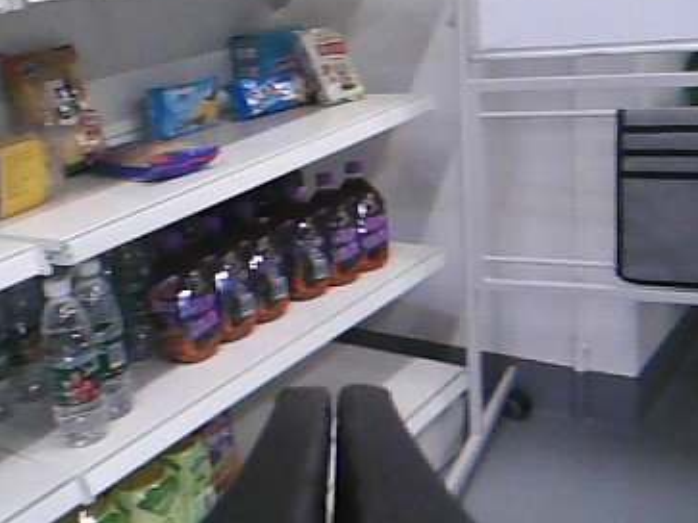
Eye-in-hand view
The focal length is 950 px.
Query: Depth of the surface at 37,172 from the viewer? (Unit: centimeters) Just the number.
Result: 124.6
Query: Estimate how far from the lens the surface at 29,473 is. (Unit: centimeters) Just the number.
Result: 120.6
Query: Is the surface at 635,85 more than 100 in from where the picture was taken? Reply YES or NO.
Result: NO.
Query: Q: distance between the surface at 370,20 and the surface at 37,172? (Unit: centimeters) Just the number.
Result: 96.5
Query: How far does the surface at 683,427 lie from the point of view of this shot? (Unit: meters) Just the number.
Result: 1.951
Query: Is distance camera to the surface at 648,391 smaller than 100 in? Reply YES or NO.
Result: YES.
